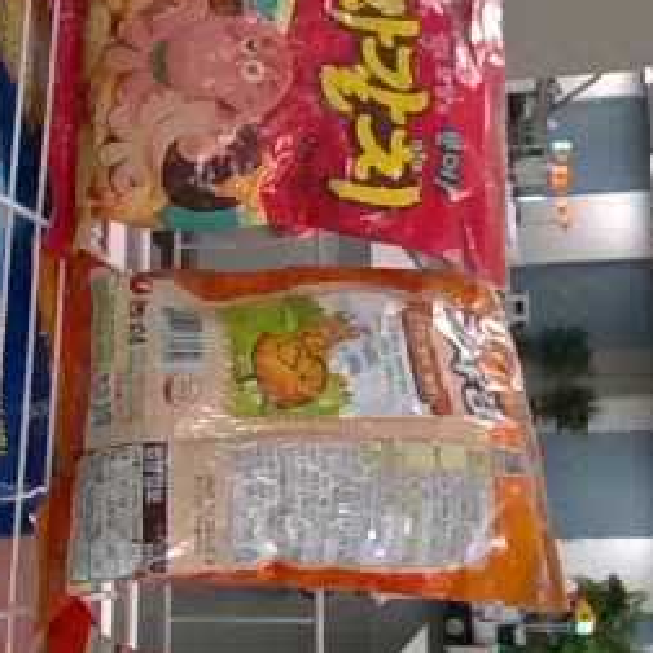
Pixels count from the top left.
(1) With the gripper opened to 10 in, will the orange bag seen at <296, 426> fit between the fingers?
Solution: yes
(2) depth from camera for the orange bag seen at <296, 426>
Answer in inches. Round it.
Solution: Close to 17 in.
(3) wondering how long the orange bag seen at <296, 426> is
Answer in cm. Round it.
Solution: Best guess, 21 cm.
